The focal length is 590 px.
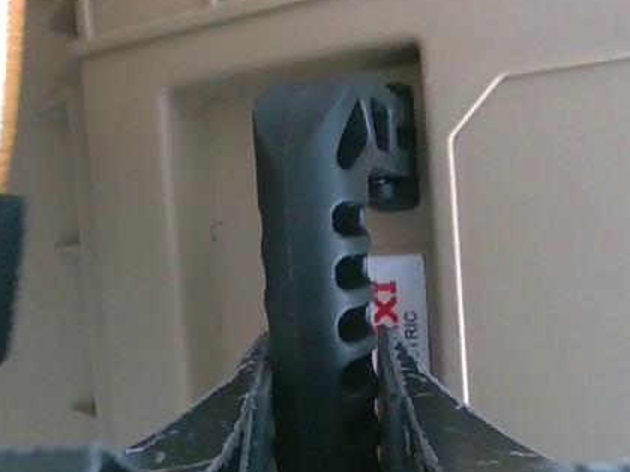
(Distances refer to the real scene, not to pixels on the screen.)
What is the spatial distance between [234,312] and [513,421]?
4.18 inches

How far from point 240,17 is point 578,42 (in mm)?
105

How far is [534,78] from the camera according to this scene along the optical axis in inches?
6.51

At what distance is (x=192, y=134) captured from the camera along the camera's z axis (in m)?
0.216

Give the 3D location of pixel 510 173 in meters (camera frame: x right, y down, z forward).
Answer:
(0.058, -0.018, 0.171)

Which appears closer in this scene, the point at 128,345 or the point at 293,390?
the point at 293,390

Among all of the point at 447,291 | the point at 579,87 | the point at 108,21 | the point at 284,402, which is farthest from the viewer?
the point at 108,21

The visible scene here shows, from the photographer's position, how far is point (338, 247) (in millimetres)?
108

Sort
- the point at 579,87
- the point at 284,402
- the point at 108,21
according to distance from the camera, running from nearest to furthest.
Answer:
the point at 284,402 → the point at 579,87 → the point at 108,21

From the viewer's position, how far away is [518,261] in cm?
17.4

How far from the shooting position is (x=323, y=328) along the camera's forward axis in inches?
4.16

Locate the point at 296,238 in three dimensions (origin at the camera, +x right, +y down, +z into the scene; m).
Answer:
(-0.003, 0.001, 0.108)

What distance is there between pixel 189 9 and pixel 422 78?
0.085 meters

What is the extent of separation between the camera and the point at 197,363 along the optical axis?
22.2cm

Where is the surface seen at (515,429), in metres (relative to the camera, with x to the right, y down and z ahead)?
(0.063, 0.061, 0.180)

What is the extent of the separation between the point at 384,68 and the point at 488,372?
0.102m

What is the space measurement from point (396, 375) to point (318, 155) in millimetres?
42

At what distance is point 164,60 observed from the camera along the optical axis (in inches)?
8.20

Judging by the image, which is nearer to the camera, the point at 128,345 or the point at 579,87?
the point at 579,87

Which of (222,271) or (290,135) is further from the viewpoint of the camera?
(222,271)

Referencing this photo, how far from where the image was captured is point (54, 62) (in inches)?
9.29

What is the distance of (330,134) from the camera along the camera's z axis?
11.1 centimetres

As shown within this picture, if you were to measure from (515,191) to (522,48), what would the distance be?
1.58 inches
